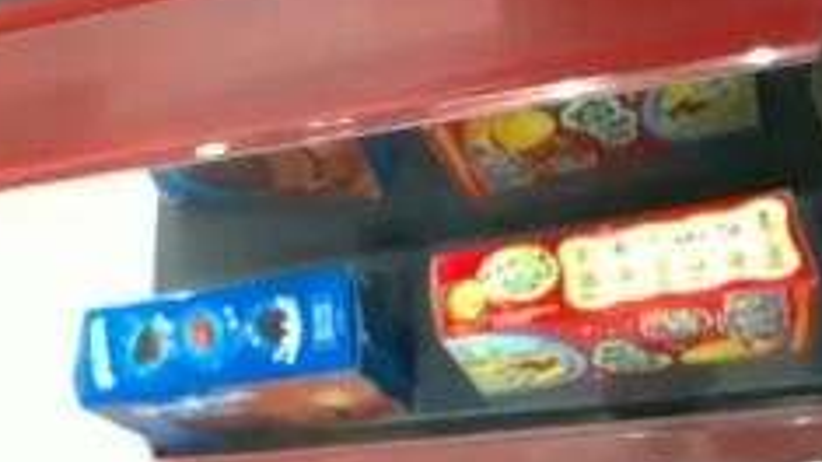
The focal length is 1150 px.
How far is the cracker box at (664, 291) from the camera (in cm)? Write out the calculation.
Actual size ≈ 14.9 cm
Endpoints: (438, 329), (814, 267)
Size in the image = √((814 − 438)² + (329 − 267)²) = 381 px
Depth = focal length × actual size / size in the image = 1150 × 14.9 / 381 = 45.0 cm
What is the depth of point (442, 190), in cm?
58.5
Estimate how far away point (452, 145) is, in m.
0.553
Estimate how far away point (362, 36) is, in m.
0.201
